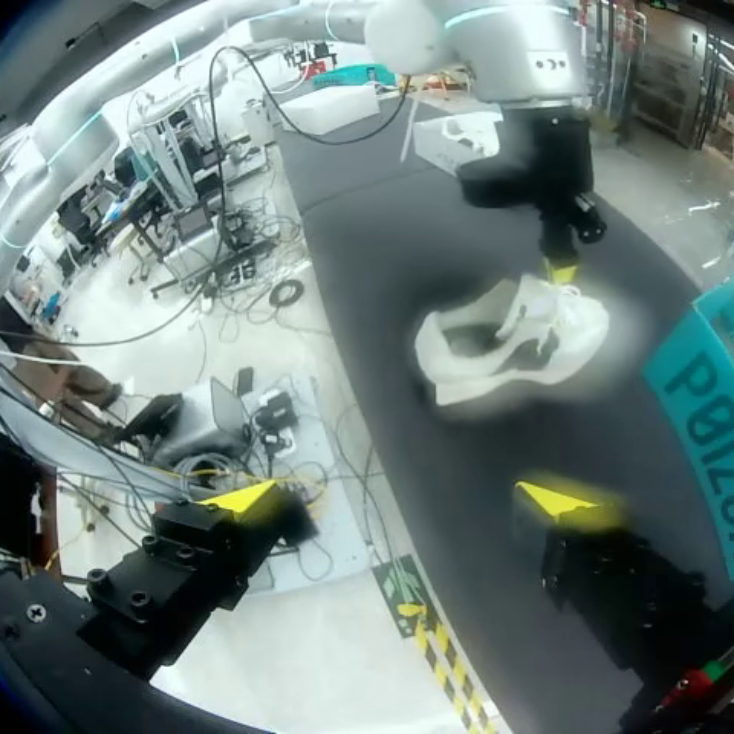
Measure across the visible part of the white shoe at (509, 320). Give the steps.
Actual size ≈ 12.2 cm
Endpoints: (501, 281), (521, 379)
Size in pixels = √((521 − 501)² + (379 − 281)²) = 100 px
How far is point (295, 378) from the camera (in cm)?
124.7
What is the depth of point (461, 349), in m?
0.366
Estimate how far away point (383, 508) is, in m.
1.039
